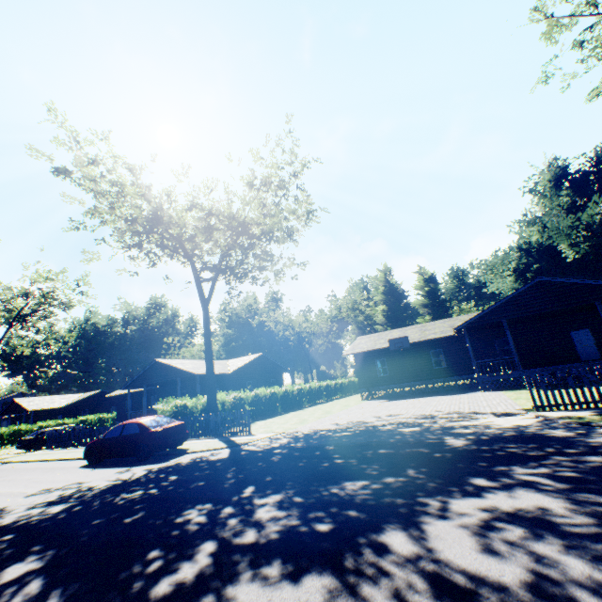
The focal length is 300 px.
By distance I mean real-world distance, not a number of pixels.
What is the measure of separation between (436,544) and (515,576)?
0.85 m

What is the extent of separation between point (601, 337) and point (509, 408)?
16.5 meters

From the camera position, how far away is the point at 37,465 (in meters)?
16.0

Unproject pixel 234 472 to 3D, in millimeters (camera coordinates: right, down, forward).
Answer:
(-1795, 4647, 8148)

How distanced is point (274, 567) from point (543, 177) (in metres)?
44.7

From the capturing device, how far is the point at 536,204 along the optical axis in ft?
134

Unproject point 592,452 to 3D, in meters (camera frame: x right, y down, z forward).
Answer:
(5.53, 2.89, 5.72)

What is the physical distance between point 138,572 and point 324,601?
101 inches

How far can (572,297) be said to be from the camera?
19062 millimetres

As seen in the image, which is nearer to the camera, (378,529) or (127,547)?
(378,529)

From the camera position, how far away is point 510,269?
35.3 metres

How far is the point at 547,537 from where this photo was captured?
332 centimetres

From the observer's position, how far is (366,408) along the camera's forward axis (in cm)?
2052

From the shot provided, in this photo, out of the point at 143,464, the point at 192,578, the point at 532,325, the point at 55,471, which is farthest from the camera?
the point at 532,325

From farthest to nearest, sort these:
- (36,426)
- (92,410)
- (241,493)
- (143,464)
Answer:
(92,410), (36,426), (143,464), (241,493)

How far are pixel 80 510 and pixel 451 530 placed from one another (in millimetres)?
7760

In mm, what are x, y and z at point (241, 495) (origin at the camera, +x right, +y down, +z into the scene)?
(-1239, 4031, 6246)

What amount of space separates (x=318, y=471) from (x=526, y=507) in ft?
13.9

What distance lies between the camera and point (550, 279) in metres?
19.3

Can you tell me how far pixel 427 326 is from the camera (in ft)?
99.4

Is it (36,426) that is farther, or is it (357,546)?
(36,426)

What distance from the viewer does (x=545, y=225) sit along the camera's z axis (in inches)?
1379
